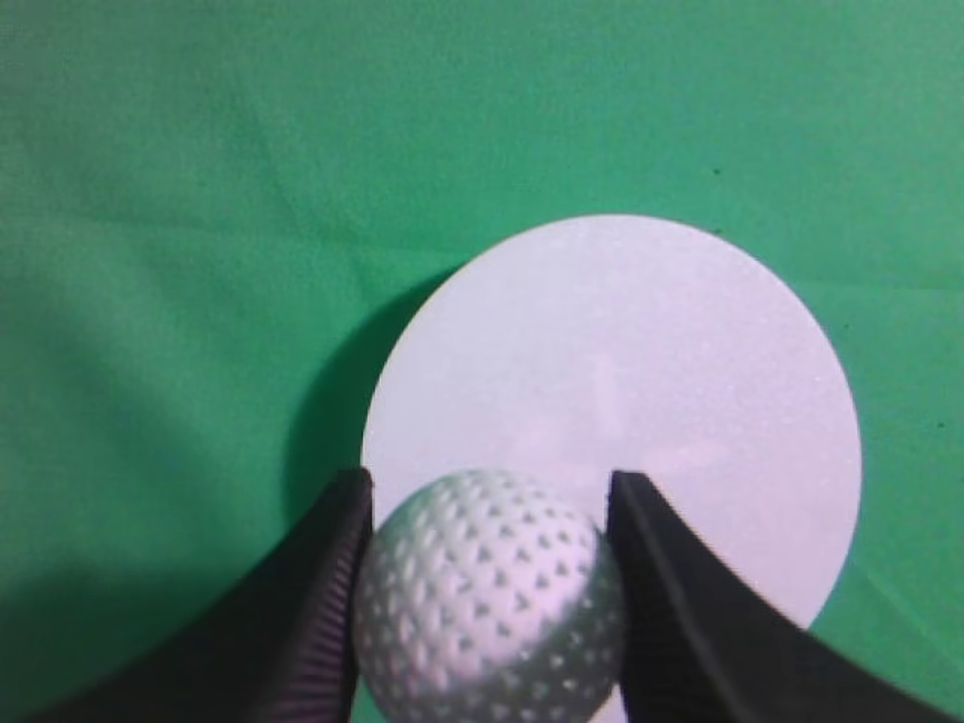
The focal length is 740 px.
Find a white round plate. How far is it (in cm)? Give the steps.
Location: (600, 345)
Edges: (398, 342), (860, 453)
Size in the image = sqrt((860 - 398)^2 + (453 - 342)^2) = 475 px
Real size: about 11.6 cm
Depth = focal length * real size / size in the image = 740 * 11.6 / 475 = 18.1 cm
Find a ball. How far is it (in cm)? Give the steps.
Location: (490, 610)
Edges: (356, 596), (622, 596)
Size in the image = 622 - 356 = 266 px
Real size: about 3.5 cm
Depth = focal length * real size / size in the image = 740 * 3.5 / 266 = 9.7 cm
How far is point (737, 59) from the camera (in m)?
0.195
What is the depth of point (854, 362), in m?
0.186
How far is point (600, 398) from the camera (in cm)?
18.0
